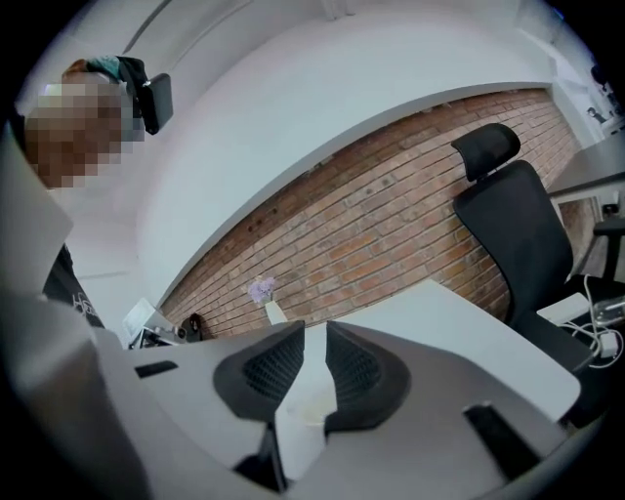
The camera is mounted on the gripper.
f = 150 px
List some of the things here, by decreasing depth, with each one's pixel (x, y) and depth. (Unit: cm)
1. white vase: [274, 313]; 67.0 cm
2. purple flower: [260, 290]; 63.8 cm

